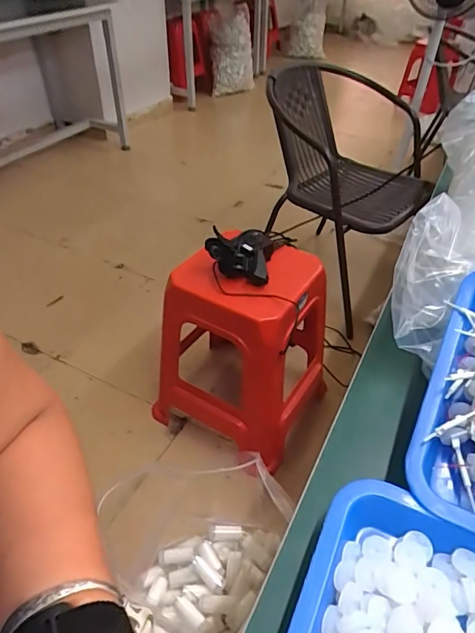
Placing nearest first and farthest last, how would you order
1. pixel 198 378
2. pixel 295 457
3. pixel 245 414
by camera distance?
pixel 245 414
pixel 295 457
pixel 198 378

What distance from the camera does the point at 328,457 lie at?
405mm

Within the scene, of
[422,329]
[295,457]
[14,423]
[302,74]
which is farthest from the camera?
[302,74]

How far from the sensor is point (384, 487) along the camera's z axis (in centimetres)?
34.7

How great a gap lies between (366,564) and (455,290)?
290 millimetres

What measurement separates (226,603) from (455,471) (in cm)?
36.8

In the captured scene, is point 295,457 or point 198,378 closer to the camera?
point 295,457

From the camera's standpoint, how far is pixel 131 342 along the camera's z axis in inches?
79.08

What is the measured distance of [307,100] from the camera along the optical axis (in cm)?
151.4

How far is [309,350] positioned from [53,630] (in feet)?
4.090

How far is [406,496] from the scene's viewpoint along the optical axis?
34.3cm

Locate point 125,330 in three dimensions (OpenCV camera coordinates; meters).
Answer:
(-0.485, 0.059, 1.997)

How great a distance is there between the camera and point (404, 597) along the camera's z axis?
29.8cm

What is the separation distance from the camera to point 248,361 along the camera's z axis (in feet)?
3.324

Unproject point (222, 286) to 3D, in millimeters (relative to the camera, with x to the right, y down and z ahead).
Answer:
(-34, -67, 1025)

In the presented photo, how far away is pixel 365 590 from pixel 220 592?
14.01 inches

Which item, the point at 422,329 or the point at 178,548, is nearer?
the point at 422,329

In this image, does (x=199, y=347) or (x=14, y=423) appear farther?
(x=199, y=347)

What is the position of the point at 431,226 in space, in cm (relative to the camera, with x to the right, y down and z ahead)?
(18.8, -8.8, 44.8)

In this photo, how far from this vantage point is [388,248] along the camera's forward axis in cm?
230.6

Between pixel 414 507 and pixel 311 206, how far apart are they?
1311 millimetres

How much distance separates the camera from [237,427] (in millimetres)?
1116

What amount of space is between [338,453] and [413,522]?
0.283 ft
